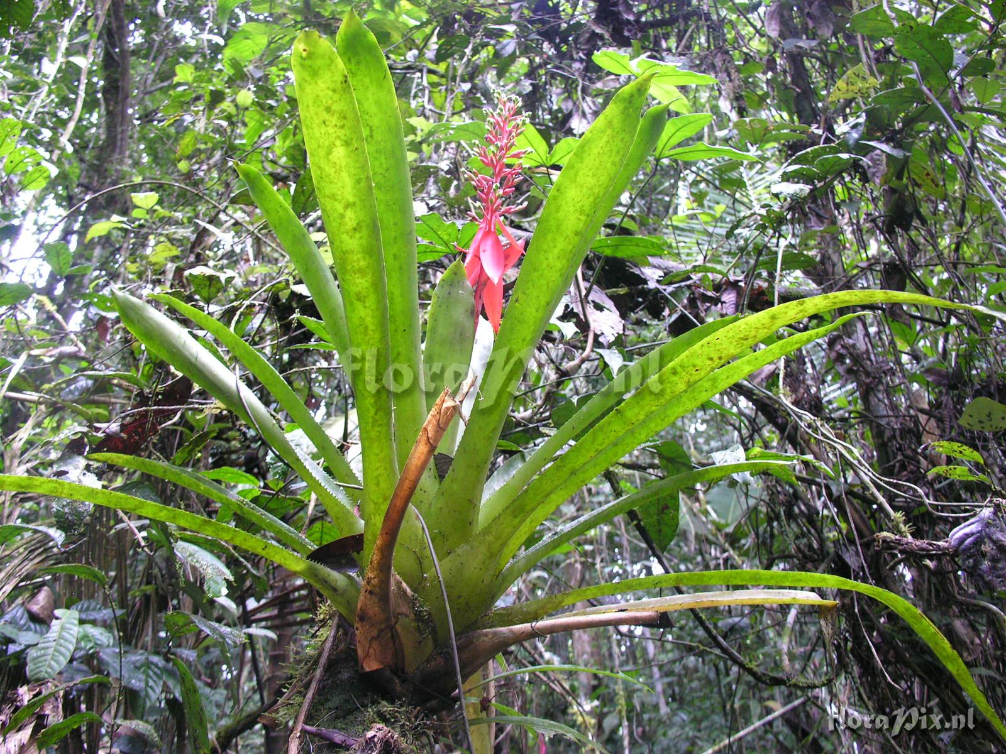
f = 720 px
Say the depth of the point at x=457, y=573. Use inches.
26.3 in.
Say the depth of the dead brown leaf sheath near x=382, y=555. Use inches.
22.3 in.
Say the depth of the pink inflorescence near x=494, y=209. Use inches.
29.8 in.
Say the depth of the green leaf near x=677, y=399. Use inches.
25.9 in.
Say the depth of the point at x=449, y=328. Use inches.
30.9 in.
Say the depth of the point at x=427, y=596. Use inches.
26.0 in.
